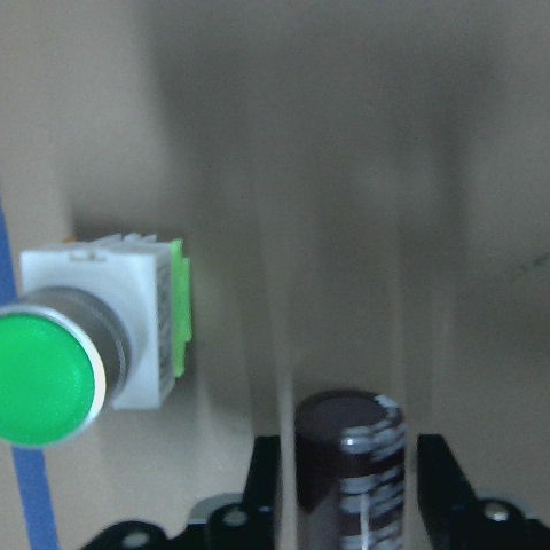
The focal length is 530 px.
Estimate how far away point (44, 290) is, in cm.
10.2
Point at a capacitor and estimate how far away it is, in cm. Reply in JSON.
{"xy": [351, 430], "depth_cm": 13.5}
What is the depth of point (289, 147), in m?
0.142
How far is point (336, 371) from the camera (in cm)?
15.5
